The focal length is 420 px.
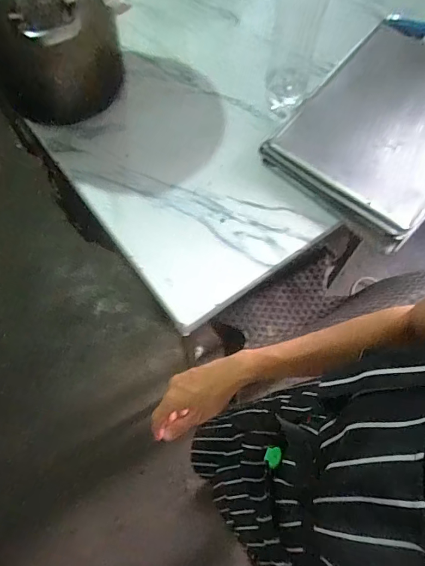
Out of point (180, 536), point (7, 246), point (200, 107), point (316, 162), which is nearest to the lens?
point (316, 162)

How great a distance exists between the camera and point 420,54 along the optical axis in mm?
992

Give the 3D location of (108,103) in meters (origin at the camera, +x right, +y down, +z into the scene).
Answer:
(-0.229, -0.390, 0.936)

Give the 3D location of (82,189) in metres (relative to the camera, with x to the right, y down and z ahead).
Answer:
(-0.267, -0.188, 0.862)

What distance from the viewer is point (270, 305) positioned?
1.06 meters

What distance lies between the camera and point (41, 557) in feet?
3.85

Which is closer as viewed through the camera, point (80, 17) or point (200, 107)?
point (80, 17)

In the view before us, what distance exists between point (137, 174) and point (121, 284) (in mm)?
704

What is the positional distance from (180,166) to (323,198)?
302 mm

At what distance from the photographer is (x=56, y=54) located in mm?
800

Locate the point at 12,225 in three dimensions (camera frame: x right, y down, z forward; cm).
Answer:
(-75.6, -21.4, 158.0)

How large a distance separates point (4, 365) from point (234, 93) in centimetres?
109.9

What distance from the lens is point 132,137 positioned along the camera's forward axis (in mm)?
912

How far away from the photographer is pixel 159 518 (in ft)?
4.00

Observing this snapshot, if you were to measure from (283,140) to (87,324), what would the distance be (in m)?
0.94

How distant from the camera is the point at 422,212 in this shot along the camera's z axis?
81.2 centimetres

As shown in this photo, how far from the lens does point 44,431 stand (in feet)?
4.18

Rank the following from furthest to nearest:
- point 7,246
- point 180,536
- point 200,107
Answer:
point 7,246, point 180,536, point 200,107

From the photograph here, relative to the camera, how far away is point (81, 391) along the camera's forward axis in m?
1.38

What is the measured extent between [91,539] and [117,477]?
185 millimetres

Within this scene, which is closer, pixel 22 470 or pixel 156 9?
pixel 156 9

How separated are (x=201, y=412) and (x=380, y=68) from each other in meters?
0.88

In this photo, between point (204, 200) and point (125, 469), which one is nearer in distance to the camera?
point (204, 200)
